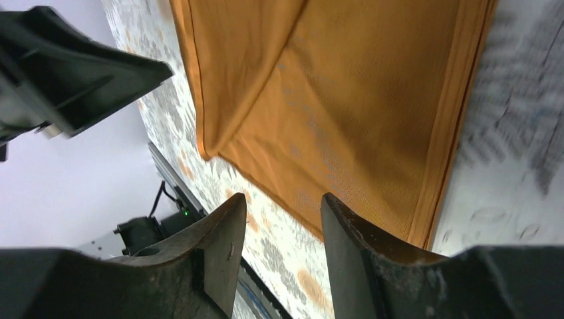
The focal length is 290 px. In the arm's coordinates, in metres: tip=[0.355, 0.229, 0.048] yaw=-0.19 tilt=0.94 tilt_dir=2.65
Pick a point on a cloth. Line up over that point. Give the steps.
Cloth: at (330, 80)
Going straight down, the gripper lands at: (339, 168)
Offset right in the picture ≈ -0.013 m
Offset up in the picture ≈ 0.050 m
Picture right, in the arm's axes = (cos(yaw), sin(yaw)) = (cos(-0.19), sin(-0.19)) = (0.982, -0.189)
Picture up, in the arm's axes = (-sin(yaw), cos(yaw)) = (0.189, 0.982)
Move = offset right × picture right + offset up × picture up = -0.013 × (0.982, -0.189) + 0.050 × (0.189, 0.982) = (-0.003, 0.052) m
Goal = tip + move = (0.355, 0.229) + (-0.003, 0.052) = (0.352, 0.281) m
Distance to move = √((-0.003)² + 0.052²) = 0.052 m
Lined up before moving (within 0.02 m)? 0.052 ≥ 0.02, so no
